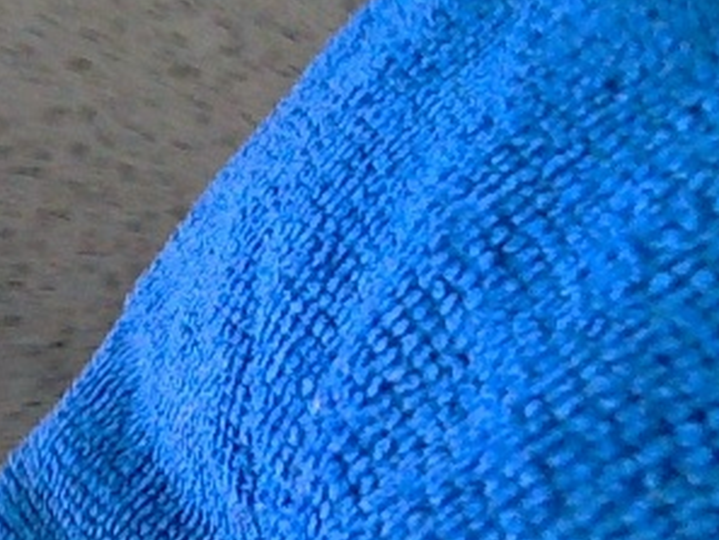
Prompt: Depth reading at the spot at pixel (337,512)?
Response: 6.6 centimetres

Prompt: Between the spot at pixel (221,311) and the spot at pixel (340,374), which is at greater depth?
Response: the spot at pixel (221,311)

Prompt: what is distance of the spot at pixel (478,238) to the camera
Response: 6.9 centimetres

